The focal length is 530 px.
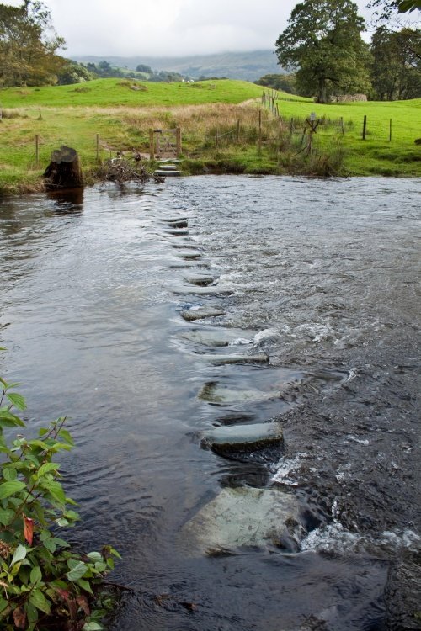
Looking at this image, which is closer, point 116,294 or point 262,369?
point 262,369

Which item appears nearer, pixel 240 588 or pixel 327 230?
pixel 240 588

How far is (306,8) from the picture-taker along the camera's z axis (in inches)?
2630

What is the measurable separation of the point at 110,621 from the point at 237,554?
93 centimetres

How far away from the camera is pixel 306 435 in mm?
4941

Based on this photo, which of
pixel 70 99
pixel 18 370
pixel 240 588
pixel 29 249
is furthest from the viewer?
pixel 70 99

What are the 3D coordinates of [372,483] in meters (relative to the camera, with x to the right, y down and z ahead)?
(1.31, 1.36, 4.25)

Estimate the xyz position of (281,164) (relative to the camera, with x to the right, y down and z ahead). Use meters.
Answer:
(3.86, -8.19, 28.52)

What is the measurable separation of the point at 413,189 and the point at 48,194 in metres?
14.9

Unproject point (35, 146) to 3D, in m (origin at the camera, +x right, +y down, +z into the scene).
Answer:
(-8.65, -8.36, 26.06)

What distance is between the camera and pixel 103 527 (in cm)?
380

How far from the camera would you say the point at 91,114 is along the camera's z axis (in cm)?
4275

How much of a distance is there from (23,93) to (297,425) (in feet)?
228

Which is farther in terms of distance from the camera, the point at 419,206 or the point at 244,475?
the point at 419,206

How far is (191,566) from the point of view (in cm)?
349

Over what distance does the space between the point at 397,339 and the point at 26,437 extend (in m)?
4.84

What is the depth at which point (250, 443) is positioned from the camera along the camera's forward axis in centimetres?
473

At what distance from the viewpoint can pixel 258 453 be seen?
4.67m

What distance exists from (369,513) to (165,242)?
10.2 metres

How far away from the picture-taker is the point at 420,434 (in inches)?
194

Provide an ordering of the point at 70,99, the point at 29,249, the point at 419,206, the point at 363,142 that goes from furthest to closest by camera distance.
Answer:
1. the point at 70,99
2. the point at 363,142
3. the point at 419,206
4. the point at 29,249

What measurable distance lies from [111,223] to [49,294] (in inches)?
268

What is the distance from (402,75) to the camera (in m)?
74.6
